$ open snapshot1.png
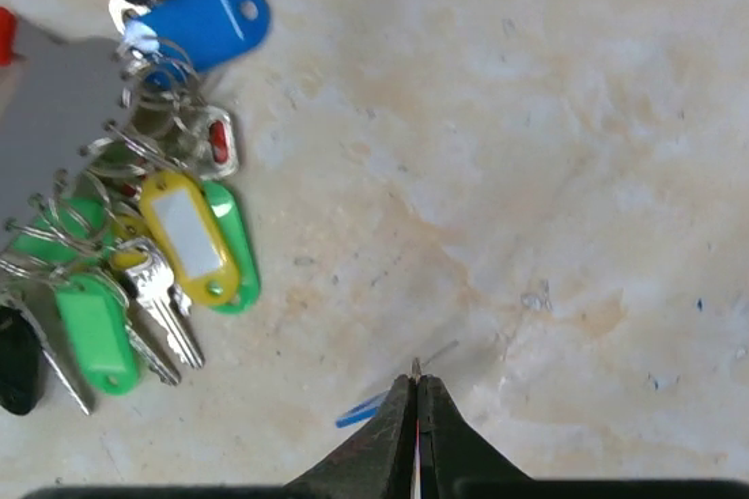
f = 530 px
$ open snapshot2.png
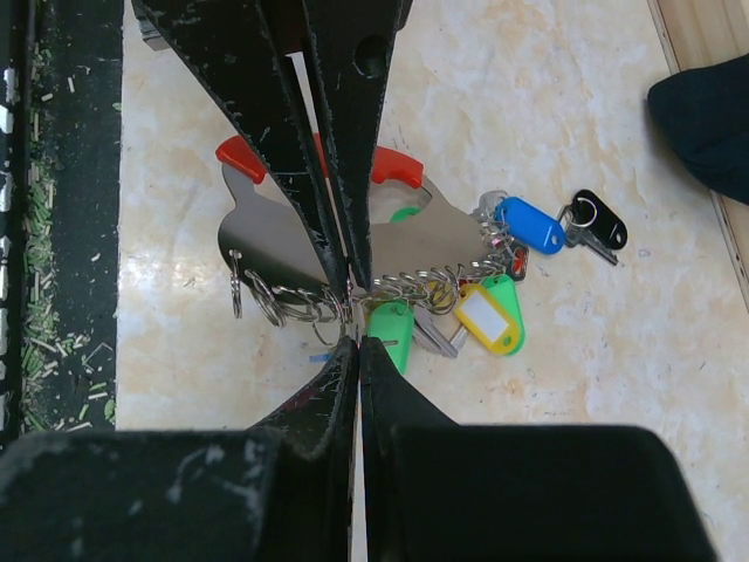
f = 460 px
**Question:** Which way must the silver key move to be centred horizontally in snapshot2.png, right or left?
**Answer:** Left.

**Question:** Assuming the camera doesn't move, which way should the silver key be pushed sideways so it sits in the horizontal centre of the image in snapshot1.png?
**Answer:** Right.

